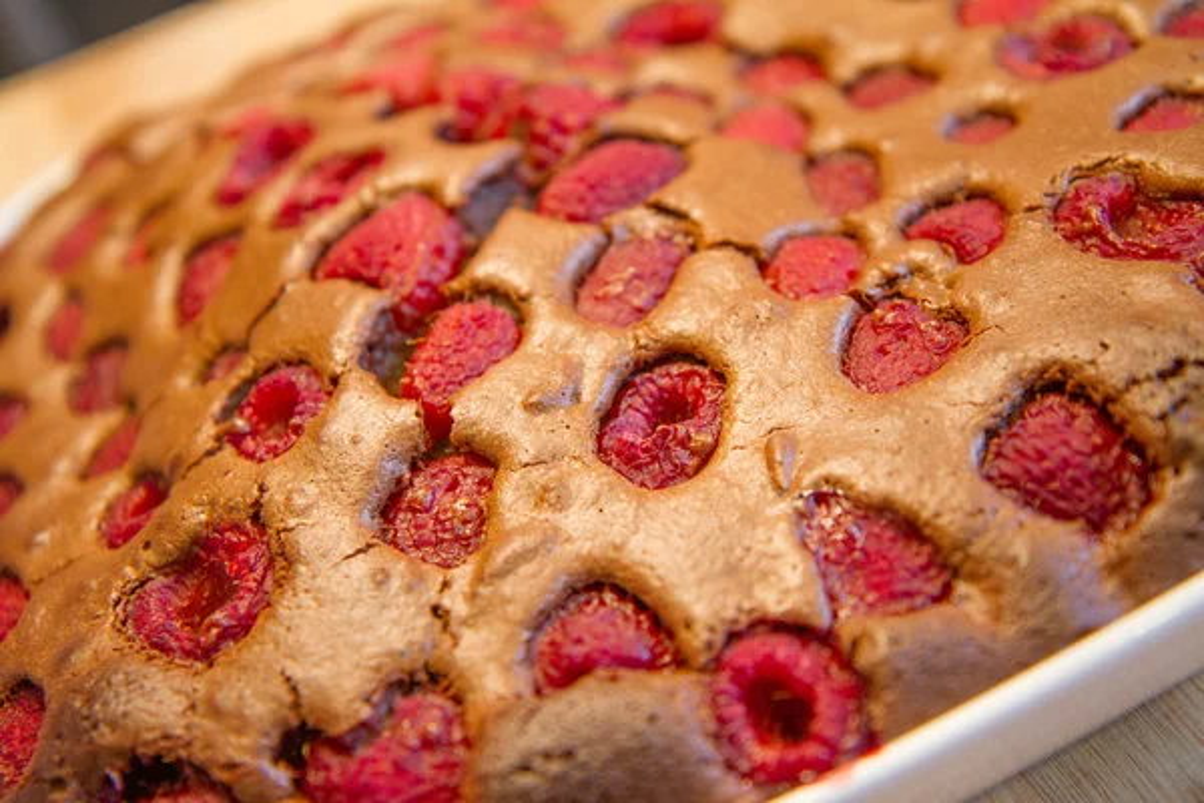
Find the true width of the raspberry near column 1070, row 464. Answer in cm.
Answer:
1.9 centimetres
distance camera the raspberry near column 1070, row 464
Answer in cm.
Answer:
18.5 centimetres
